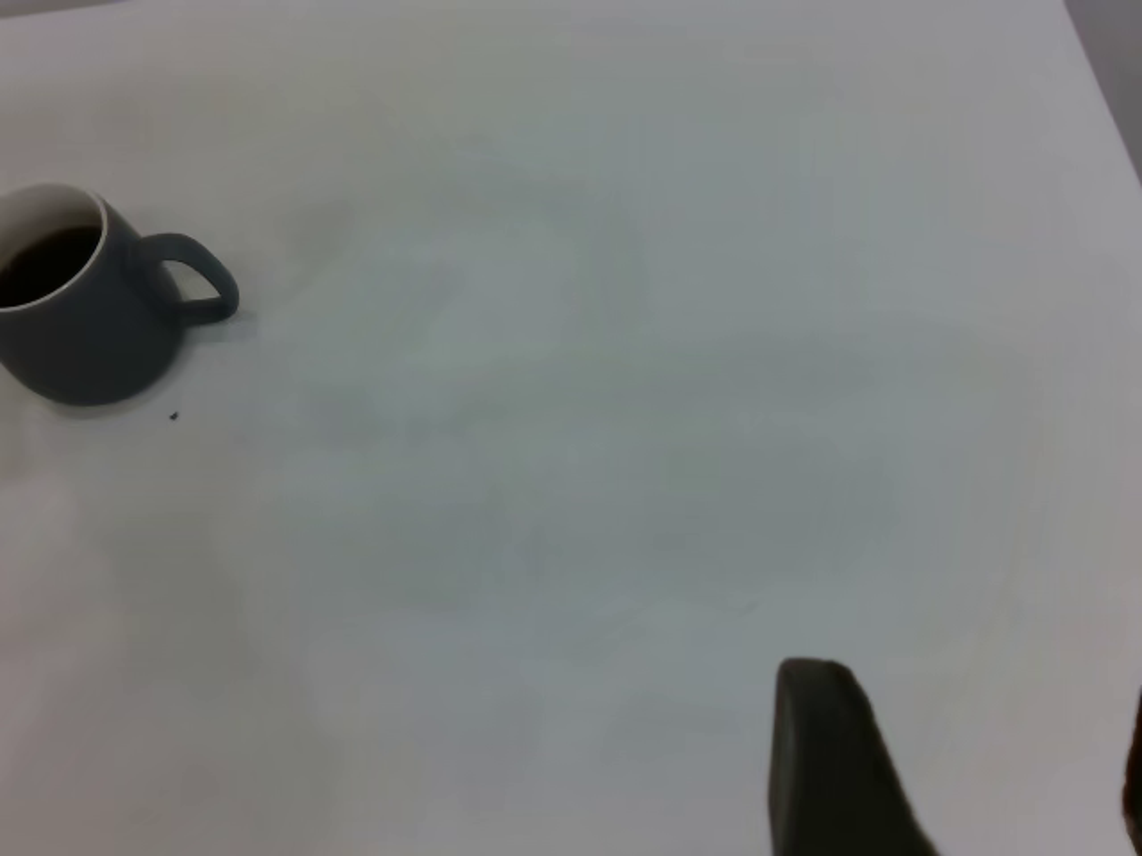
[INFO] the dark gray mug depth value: 514 mm.
